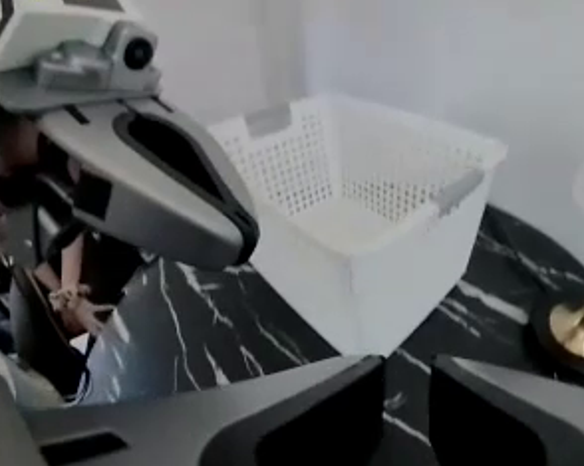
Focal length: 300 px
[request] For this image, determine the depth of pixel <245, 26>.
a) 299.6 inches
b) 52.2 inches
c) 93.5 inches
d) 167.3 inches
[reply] b
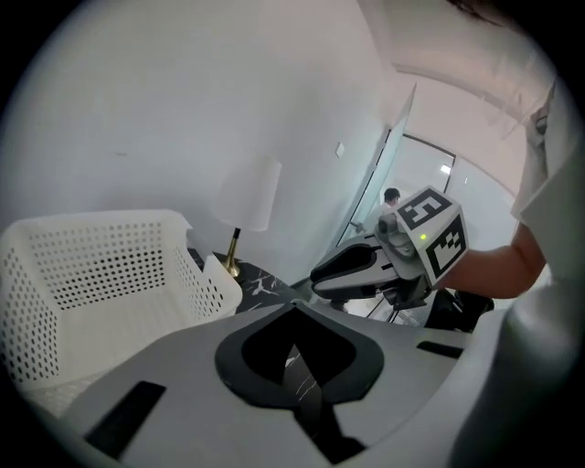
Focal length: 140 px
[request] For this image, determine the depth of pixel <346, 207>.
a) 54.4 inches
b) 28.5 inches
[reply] a
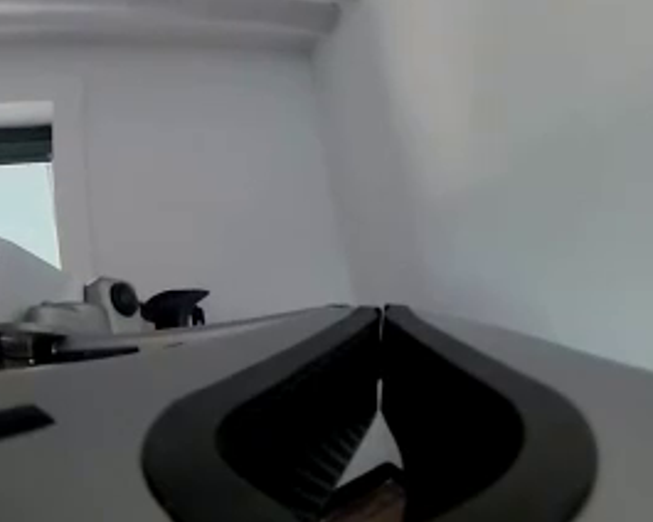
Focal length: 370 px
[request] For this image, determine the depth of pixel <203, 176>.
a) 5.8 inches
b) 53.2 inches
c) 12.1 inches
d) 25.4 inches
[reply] b
